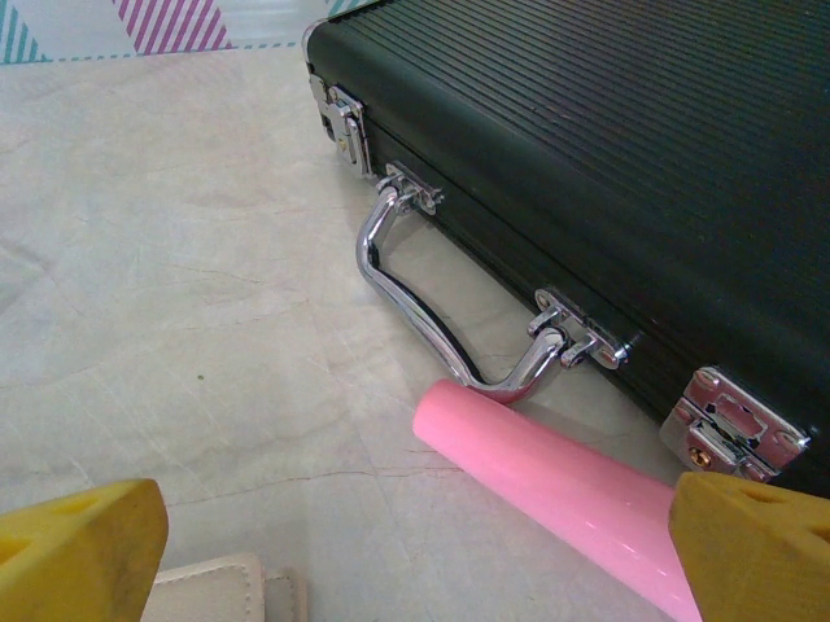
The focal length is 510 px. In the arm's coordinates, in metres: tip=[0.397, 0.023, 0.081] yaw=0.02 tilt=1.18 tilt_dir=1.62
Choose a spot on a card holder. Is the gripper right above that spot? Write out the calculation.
Card holder: at (214, 590)
Going straight down, the gripper lands at: (437, 593)
Error right in the image ≈ -0.063 m
Error up in the image ≈ 0.000 m
Image right, in the arm's axes = (cos(yaw), sin(yaw)) = (cos(0.02), sin(0.02)) = (1.000, 0.020)
Image up, in the arm's axes = (-sin(yaw), cos(yaw)) = (-0.020, 1.000)
Move = error right × image right + error up × image up = -0.063 × (1.000, 0.020) + 0.000 × (-0.020, 1.000) = (-0.063, -0.001) m
New position = tip + move = (0.397, 0.023) + (-0.063, -0.001) = (0.334, 0.022) m
Length of the move = √((-0.063)² + (-0.001)²) = 0.063 m
Lined up (within 0.02 m)? 0.063 ≥ 0.02, so no
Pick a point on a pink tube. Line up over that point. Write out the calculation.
Pink tube: at (558, 485)
Going straight down, the gripper lands at: (437, 593)
Error right in the image ≈ 0.034 m
Error up in the image ≈ 0.019 m
Image right, in the arm's axes = (cos(yaw), sin(yaw)) = (cos(0.02), sin(0.02)) = (1.000, 0.020)
Image up, in the arm's axes = (-sin(yaw), cos(yaw)) = (-0.020, 1.000)
Move = error right × image right + error up × image up = 0.034 × (1.000, 0.020) + 0.019 × (-0.020, 1.000) = (0.034, 0.020) m
New position = tip + move = (0.397, 0.023) + (0.034, 0.020) = (0.431, 0.043) m
Length of the move = √(0.034² + 0.020²) = 0.039 m
Lined up before moving (within 0.02 m)? 0.039 ≥ 0.02, so no
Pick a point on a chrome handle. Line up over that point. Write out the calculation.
Chrome handle: at (435, 311)
Going straight down, the gripper lands at: (437, 593)
Error right in the image ≈ 0.004 m
Error up in the image ≈ 0.100 m
Image right, in the arm's axes = (cos(yaw), sin(yaw)) = (cos(0.02), sin(0.02)) = (1.000, 0.020)
Image up, in the arm's axes = (-sin(yaw), cos(yaw)) = (-0.020, 1.000)
Move = error right × image right + error up × image up = 0.004 × (1.000, 0.020) + 0.100 × (-0.020, 1.000) = (0.002, 0.100) m
New position = tip + move = (0.397, 0.023) + (0.002, 0.100) = (0.399, 0.123) m
Length of the move = √(0.002² + 0.100²) = 0.100 m
Lined up before moving (within 0.02 m)? 0.100 ≥ 0.02, so no
